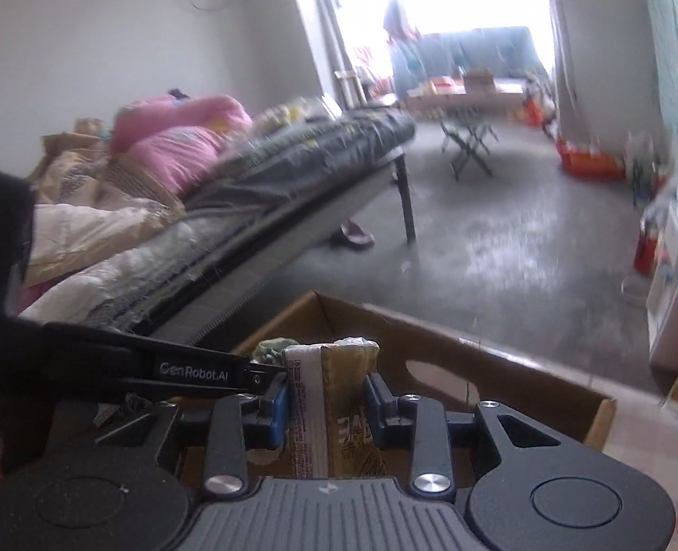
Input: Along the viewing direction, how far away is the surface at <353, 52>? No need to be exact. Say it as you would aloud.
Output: Two hundred eighty-two centimetres.
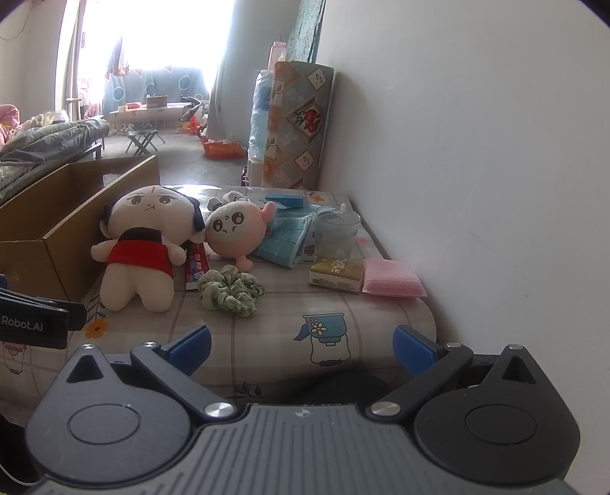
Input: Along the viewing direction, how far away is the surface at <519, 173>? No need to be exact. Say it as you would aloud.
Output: Twenty-two centimetres.
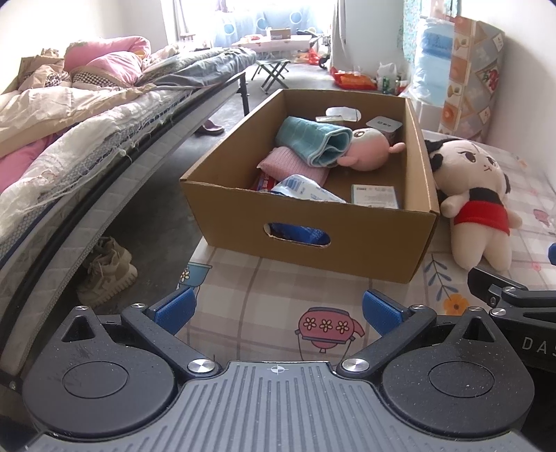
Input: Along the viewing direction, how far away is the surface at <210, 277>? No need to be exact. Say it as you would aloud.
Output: Thirty-two centimetres.
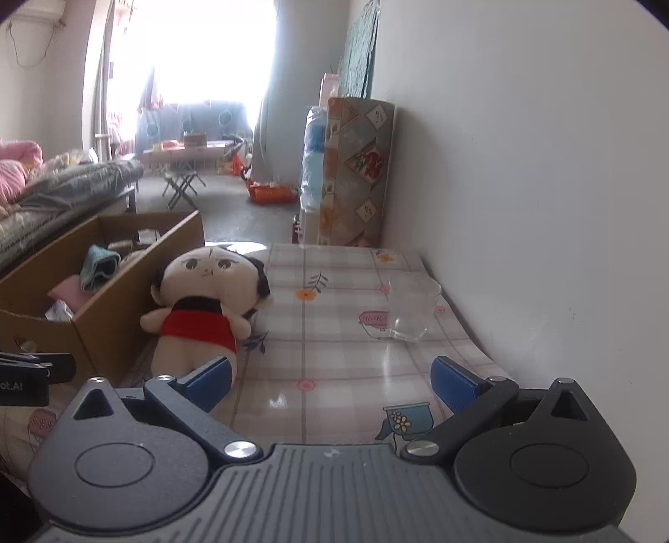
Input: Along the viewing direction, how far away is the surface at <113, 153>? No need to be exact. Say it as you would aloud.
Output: Two hundred fifty-six centimetres.
